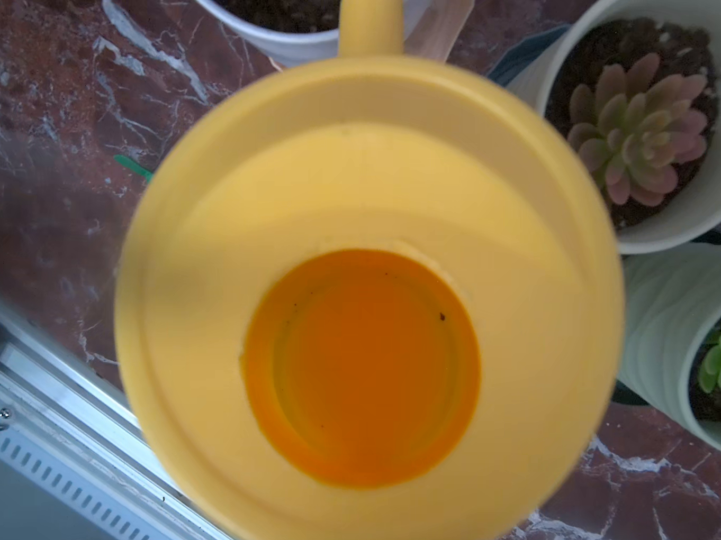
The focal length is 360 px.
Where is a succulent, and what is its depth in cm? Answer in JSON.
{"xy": [639, 126], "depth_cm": 15.7}
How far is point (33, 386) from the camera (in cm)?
32.0
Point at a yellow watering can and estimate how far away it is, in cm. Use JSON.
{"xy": [406, 179], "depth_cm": 6.6}
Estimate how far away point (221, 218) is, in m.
0.068
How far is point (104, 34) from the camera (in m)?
0.241
